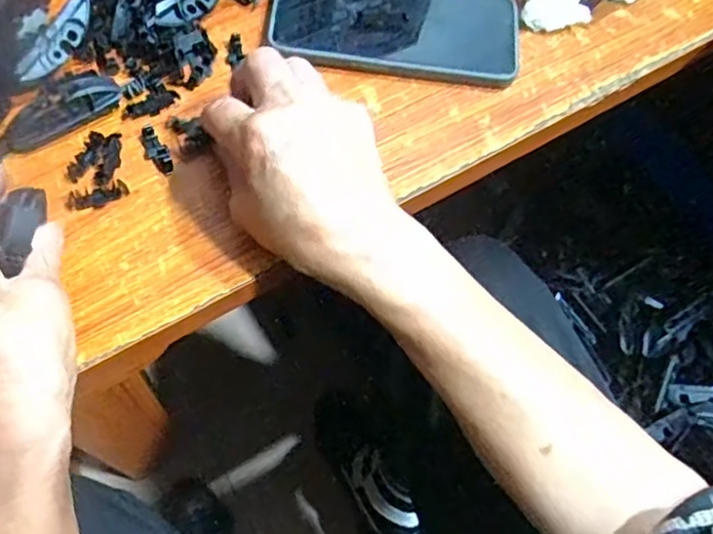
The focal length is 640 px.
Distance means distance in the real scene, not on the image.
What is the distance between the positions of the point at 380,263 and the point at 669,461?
7.03 inches

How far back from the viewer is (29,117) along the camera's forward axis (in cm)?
36.4

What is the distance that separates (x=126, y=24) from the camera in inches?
15.79

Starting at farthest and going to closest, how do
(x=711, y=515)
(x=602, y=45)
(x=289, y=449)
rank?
(x=289, y=449)
(x=602, y=45)
(x=711, y=515)

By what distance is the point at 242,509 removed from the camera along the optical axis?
883 mm

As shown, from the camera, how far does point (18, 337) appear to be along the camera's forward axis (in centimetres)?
25.4

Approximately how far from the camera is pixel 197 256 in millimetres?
353

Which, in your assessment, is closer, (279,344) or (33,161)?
(33,161)

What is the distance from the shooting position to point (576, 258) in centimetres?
79.2

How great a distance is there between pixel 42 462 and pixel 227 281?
0.14 metres

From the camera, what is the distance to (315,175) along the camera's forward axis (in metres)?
0.31

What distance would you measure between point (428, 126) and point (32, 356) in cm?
27.2

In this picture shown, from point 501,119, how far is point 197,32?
20.6 centimetres

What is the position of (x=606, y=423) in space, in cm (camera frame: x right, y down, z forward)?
(12.7, 8.0, 34.6)

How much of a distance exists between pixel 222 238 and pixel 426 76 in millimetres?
177

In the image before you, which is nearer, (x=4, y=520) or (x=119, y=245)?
(x=4, y=520)

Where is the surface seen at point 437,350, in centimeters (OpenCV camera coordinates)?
(3.9, 4.1, 32.3)

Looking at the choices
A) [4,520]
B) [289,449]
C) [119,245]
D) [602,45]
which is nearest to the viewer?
[4,520]

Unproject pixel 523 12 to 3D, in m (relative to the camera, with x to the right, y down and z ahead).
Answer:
(0.114, -0.175, 0.450)

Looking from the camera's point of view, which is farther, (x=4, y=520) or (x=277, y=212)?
(x=277, y=212)

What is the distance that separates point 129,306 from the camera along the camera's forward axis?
0.34m

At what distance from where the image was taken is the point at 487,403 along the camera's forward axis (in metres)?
0.33

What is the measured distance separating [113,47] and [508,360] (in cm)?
31.2
